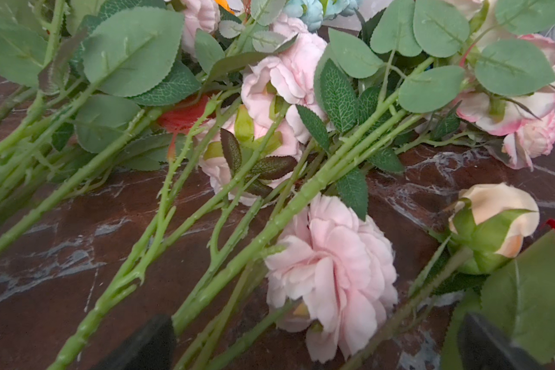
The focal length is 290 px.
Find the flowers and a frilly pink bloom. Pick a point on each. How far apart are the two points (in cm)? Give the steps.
Flowers: pixel (269, 114), depth ≈ 19.5 cm
Frilly pink bloom: pixel (336, 271), depth ≈ 13.2 cm
Offset across the image ≈ 8.6 cm
Depth offset = 19.5 − 13.2 = 6.3 cm
Total distance = √(offset across the image² + depth offset²) = √(8.6² + 6.3²) = 10.7 cm
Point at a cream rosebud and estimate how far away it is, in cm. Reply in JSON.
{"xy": [492, 226], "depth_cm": 17.0}
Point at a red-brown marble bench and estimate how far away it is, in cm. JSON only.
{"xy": [24, 257], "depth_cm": 15.4}
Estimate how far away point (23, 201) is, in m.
0.133
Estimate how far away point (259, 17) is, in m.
0.218
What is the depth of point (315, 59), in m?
0.181
